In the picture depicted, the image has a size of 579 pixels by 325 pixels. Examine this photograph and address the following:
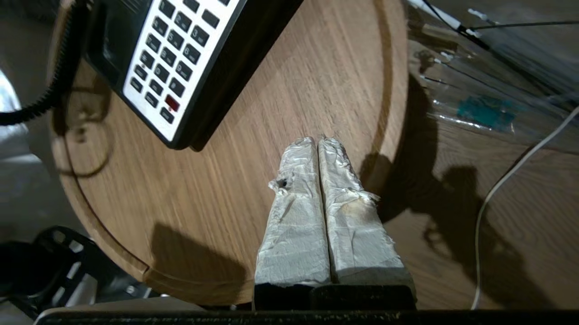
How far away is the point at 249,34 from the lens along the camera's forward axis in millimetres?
217

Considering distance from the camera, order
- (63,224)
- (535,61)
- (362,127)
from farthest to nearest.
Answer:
1. (63,224)
2. (535,61)
3. (362,127)

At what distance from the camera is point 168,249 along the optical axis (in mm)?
301

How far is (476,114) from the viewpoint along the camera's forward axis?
2.102ft

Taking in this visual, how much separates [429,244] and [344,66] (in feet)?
2.330

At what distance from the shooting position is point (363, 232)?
79mm

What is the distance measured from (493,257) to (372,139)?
0.715 metres

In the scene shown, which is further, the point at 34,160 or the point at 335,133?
the point at 34,160

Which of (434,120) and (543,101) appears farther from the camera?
(434,120)

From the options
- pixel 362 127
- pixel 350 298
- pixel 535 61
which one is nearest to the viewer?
pixel 350 298

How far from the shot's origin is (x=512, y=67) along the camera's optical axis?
0.525m

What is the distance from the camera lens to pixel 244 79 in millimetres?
254

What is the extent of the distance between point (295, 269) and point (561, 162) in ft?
2.693

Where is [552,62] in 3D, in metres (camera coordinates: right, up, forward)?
(0.456, 0.180, 0.494)

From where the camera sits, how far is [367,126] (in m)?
0.216

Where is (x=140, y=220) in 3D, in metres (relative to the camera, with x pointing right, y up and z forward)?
(-0.161, -0.060, 0.314)

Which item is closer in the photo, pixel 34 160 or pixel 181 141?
pixel 181 141

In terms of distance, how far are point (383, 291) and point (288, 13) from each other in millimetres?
226

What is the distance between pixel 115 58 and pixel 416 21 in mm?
650

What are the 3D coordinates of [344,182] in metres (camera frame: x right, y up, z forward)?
(0.018, -0.006, 0.095)

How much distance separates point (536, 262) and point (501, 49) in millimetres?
509

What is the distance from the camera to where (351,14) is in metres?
0.216

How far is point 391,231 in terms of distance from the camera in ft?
2.671
